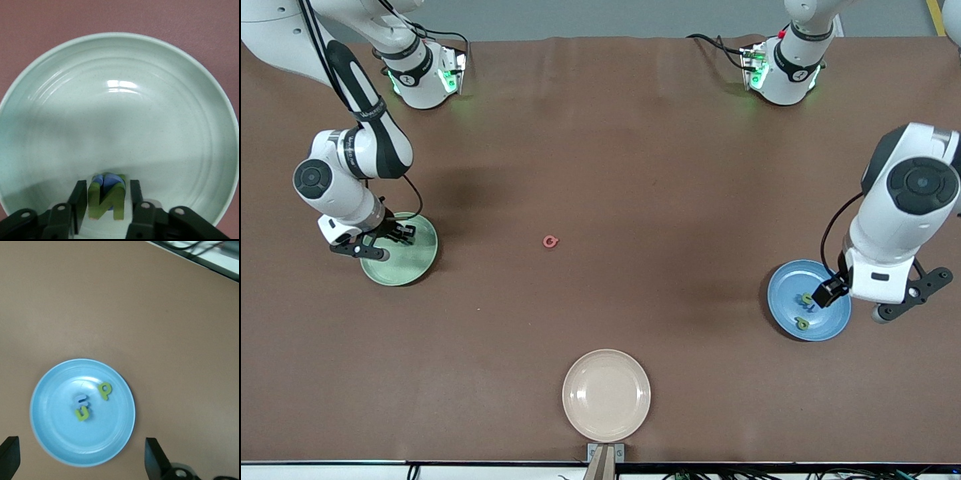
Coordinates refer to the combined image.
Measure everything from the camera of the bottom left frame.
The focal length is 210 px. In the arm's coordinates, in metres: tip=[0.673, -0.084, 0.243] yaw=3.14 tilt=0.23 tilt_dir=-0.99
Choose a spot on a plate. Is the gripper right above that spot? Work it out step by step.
Plate: at (58, 429)
Spot straight below the gripper: (107, 414)
Gap right in the image ≈ -0.099 m
Gap up in the image ≈ -0.030 m
Image right, in the arm's axes = (cos(yaw), sin(yaw)) = (cos(3.14), sin(3.14)) = (-1.000, 0.002)
Image up, in the arm's axes = (-sin(yaw), cos(yaw)) = (-0.002, -1.000)
Move = gap right × image right + gap up × image up = -0.099 × (-1.000, 0.002) + (-0.030) × (-0.002, -1.000) = (0.099, 0.030) m
New position = tip + move = (0.673, -0.084) + (0.099, 0.030) = (0.772, -0.054) m
Length of the move = √(0.099² + 0.030²) = 0.103 m
Lined up (within 0.02 m)? 0.103 ≥ 0.02, so no
